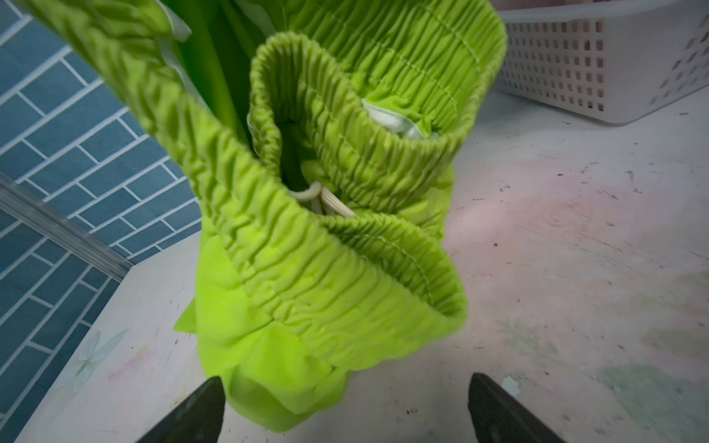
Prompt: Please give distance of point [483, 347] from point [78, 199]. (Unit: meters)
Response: About 0.690 m apart.

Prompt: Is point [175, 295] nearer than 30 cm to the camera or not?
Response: nope

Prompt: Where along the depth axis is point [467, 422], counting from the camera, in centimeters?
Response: The camera is 14.5 cm from point [467, 422].

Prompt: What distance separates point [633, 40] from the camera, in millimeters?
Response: Looks like 184 mm.

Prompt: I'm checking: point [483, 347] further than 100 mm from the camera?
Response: yep

